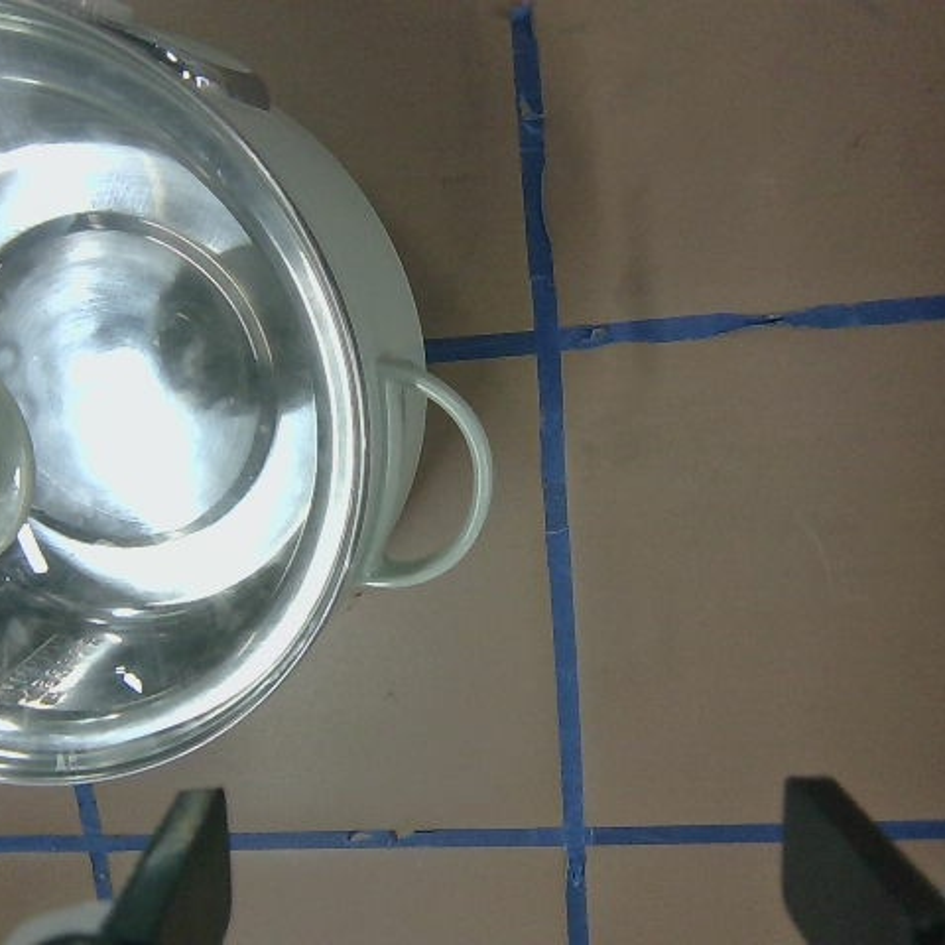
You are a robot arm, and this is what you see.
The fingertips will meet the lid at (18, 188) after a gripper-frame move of 6 inches left, 6 inches up and 7 inches forward.
